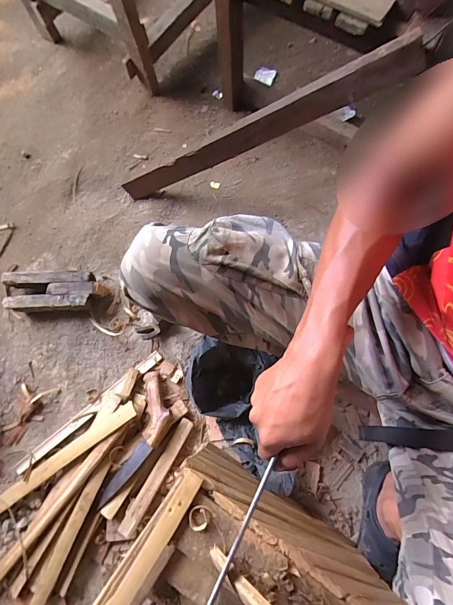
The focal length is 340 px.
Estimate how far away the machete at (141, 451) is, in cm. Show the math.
Edge pixels: (153, 371), (100, 511)
Actual size ~ 32.0 cm
Apparent size = sqrt((153 - 100)**2 + (511 - 371)**2) = 150 px
Distance from the camera = focal length * actual size / apparent size = 340 * 32.0 / 150 = 72.5 cm
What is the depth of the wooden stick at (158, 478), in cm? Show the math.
Edge pixels: (188, 419), (123, 537)
Actual size ~ 28.5 cm
Apparent size = sqrt((188 - 123)**2 + (537 - 419)**2) = 135 px
Distance from the camera = focal length * actual size / apparent size = 340 * 28.5 / 135 = 71.8 cm
